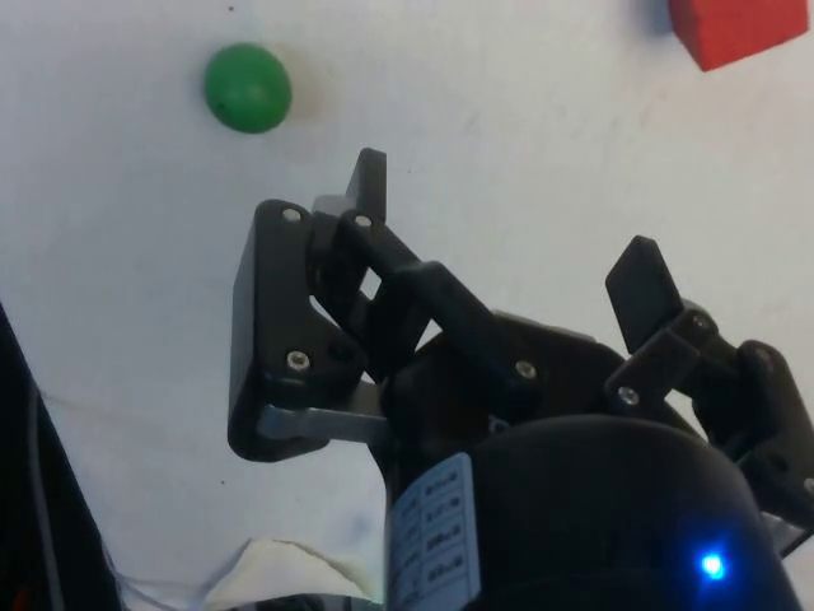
If this image were rotated 180 degrees, on which side of the ball would the red cube near [735, 29] be, right or left?
[a] left
[b] right
=> [a] left
If the red cube near [735, 29] rolls and bumps the ball, does the ball get pushed right or left as the camera sees it?
[a] left
[b] right
=> [a] left
